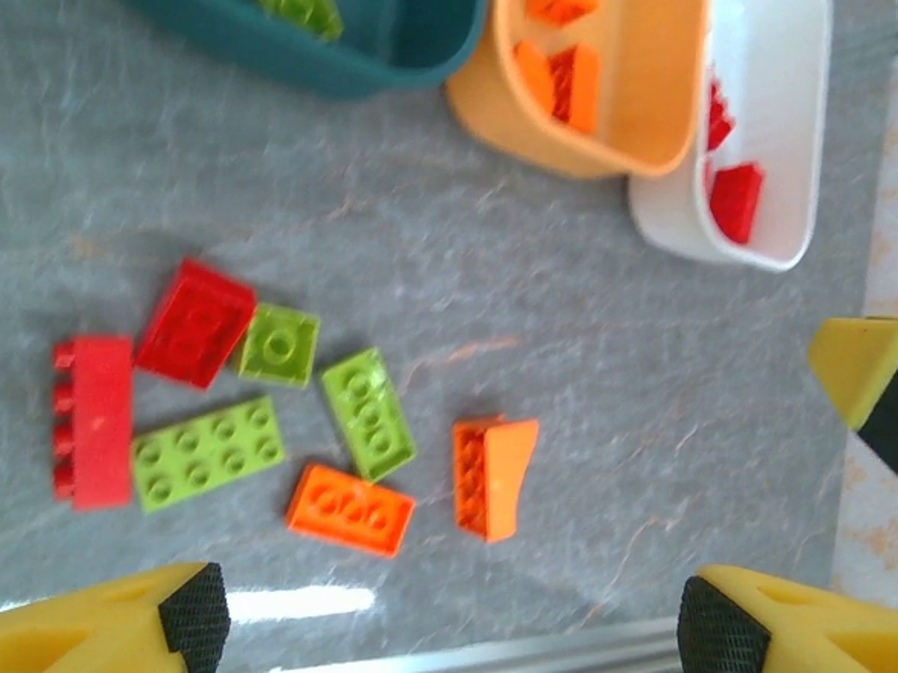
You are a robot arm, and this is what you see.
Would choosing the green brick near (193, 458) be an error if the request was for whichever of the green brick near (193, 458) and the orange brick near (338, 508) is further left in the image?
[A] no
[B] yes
A
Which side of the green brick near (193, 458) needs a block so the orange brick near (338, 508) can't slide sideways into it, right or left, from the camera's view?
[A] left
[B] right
B
